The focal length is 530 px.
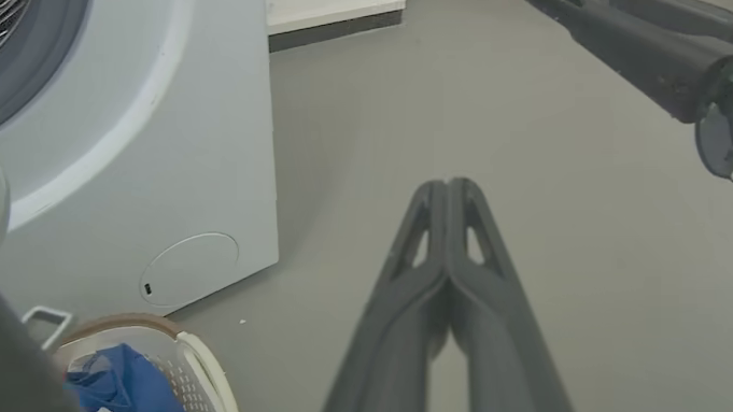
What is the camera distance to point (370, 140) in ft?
3.410

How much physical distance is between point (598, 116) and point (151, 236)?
37.66 inches

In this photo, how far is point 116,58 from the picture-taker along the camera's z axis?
491mm

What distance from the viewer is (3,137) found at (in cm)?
48.3

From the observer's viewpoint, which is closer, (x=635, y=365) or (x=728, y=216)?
(x=635, y=365)

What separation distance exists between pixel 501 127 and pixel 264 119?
635mm

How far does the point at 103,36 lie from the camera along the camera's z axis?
1.558 ft

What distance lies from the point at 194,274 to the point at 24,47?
321 millimetres

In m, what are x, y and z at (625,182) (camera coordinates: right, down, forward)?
(0.508, -0.043, 0.972)

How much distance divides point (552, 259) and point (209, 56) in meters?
0.586

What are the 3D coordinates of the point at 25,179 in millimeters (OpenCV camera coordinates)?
(-293, -25, 513)

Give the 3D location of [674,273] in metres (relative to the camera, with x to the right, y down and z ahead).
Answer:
(0.502, 0.117, 0.802)

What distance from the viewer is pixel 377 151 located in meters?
1.015

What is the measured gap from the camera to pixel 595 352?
0.705 metres

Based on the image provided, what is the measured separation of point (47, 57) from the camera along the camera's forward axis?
461mm

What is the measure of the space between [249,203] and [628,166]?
0.756 meters

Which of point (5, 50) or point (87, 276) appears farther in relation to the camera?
point (87, 276)

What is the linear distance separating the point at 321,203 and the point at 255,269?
19.0cm

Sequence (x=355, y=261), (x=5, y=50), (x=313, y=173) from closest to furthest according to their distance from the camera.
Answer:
(x=5, y=50) < (x=355, y=261) < (x=313, y=173)

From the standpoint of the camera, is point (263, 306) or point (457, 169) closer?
point (263, 306)

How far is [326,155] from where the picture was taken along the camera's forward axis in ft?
3.272

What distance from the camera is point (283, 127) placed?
41.29 inches

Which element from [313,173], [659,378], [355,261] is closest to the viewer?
[659,378]
